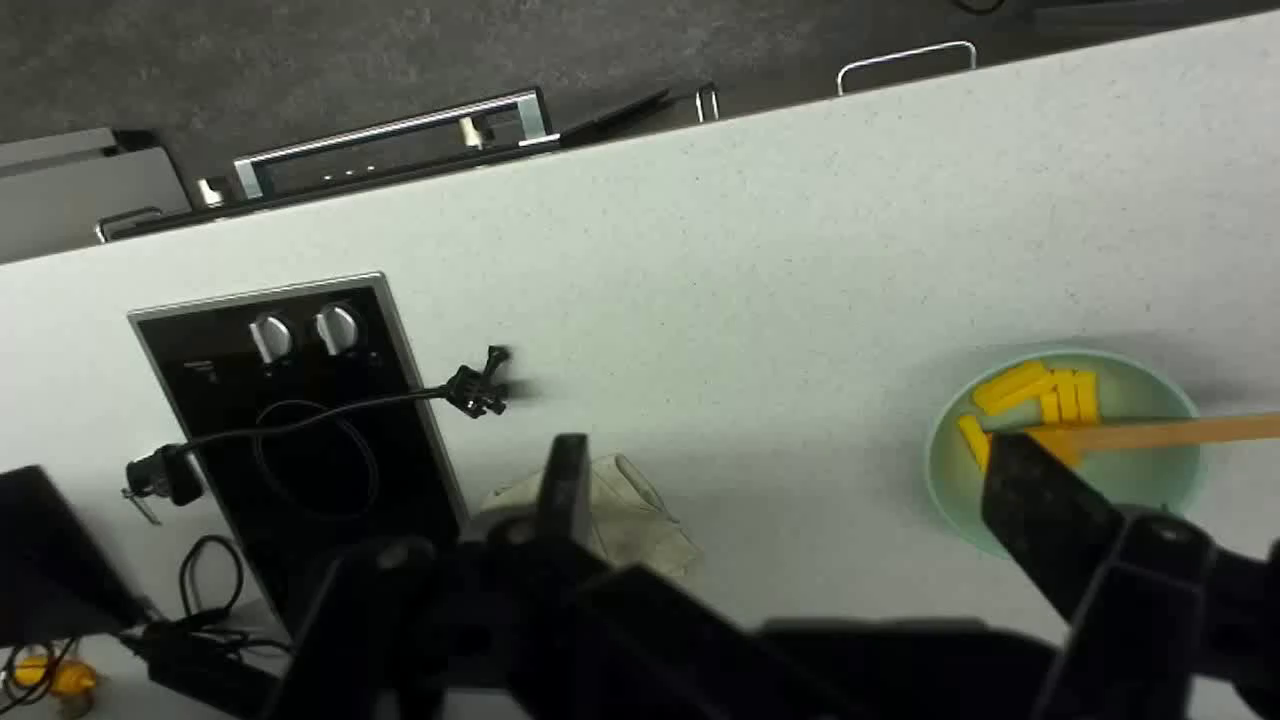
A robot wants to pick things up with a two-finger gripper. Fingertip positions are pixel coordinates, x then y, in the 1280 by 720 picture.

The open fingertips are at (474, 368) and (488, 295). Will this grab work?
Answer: No

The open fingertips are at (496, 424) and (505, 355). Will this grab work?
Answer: No

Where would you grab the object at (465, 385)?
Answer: [[419, 378], [485, 420]]

